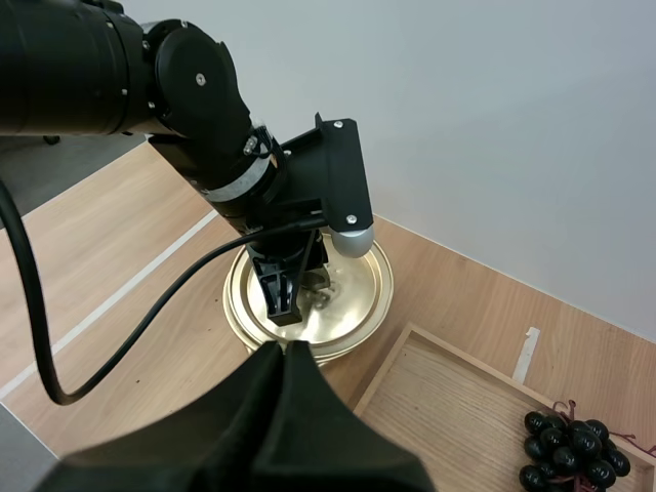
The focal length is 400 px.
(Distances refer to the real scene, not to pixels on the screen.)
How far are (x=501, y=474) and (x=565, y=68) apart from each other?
0.36 meters

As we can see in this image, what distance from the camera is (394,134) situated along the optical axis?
0.47 metres

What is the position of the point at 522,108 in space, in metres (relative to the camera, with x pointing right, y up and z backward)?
(0.178, 0.134, -0.371)

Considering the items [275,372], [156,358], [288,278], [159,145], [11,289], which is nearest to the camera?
[275,372]

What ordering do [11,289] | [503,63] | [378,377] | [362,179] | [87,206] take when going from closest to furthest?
[362,179], [503,63], [378,377], [11,289], [87,206]

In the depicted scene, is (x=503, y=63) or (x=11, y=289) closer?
(x=503, y=63)

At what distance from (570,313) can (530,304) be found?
0.05 metres

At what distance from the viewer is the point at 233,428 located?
0.06 meters

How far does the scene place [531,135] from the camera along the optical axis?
1.262 feet

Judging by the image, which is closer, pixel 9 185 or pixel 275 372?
pixel 275 372

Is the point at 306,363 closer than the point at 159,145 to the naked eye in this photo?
Yes

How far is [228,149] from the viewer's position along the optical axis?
245 mm

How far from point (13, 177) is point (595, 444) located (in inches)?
83.78

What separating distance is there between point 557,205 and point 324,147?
273 millimetres

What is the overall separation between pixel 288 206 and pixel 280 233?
0.083ft

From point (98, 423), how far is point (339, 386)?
0.24 m

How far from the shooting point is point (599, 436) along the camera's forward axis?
345 millimetres

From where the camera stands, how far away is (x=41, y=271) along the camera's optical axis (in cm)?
50.7

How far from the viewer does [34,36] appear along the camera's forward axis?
15.6 cm

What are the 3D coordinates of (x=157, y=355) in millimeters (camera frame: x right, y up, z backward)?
(-194, -117, -438)

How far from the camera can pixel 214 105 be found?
226 millimetres

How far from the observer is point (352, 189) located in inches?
11.03

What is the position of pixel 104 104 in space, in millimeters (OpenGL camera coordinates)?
(-108, 69, -185)
